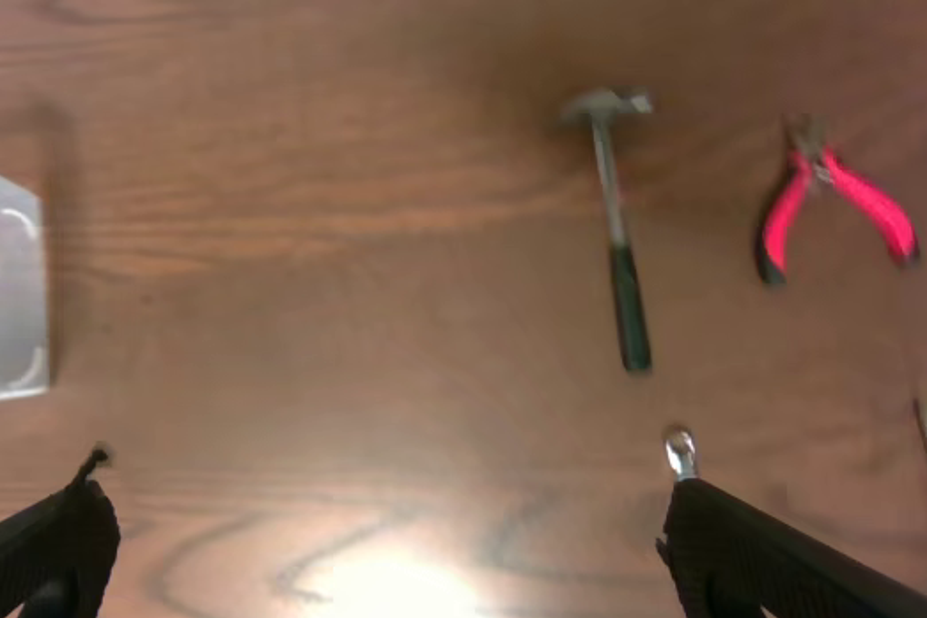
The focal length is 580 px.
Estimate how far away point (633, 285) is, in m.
0.358
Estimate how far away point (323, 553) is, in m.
0.384
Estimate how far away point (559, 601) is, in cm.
35.3
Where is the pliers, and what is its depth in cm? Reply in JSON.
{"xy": [817, 169], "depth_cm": 34.7}
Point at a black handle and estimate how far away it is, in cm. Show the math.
Pixel: (628, 293)
Endpoints: (618, 247), (638, 370)
Size in pixels = sqrt((638 - 618)**2 + (370 - 247)**2) = 125 px
Real size ~ 7.8 cm
Distance from the camera = focal length * real size / size in pixels = 580 * 7.8 / 125 = 36.2 cm
